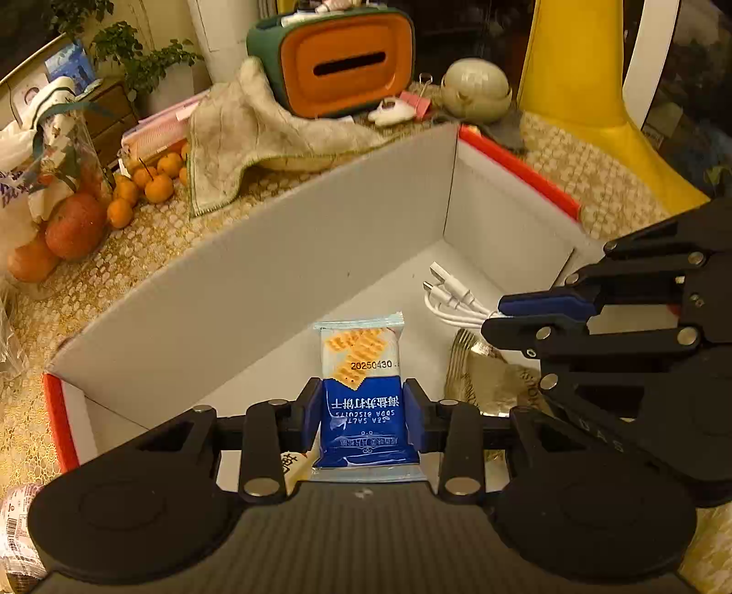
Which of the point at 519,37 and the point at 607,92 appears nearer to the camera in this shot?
the point at 607,92

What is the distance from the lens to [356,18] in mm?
295

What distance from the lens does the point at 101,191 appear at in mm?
311

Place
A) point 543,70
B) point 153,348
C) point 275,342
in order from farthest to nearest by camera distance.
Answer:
1. point 543,70
2. point 275,342
3. point 153,348

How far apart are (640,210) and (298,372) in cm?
42.5

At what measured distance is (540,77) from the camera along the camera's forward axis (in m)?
0.39

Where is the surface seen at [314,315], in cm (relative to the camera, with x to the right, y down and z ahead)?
(-3.4, 0.7, 23.9)

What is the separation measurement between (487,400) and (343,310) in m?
0.12

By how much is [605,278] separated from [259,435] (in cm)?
14.3

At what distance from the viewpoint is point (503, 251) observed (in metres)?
0.22

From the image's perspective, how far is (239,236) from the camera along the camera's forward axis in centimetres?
15.5

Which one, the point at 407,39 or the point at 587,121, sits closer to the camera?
the point at 407,39

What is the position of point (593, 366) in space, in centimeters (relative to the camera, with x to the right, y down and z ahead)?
(7.8, 2.1, 9.6)

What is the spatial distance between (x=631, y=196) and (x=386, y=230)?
348 millimetres

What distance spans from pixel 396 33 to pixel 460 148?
0.909ft

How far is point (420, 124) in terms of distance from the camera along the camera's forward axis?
15.43 inches

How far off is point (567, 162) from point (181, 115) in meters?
0.50

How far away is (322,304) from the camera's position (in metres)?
0.24

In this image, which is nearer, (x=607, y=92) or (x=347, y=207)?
(x=347, y=207)

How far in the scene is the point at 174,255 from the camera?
29.6 cm

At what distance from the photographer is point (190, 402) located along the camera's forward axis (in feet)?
0.69

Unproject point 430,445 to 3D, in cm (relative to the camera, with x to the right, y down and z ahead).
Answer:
(2.0, 4.2, 9.5)

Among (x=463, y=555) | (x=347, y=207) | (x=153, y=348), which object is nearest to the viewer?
(x=463, y=555)
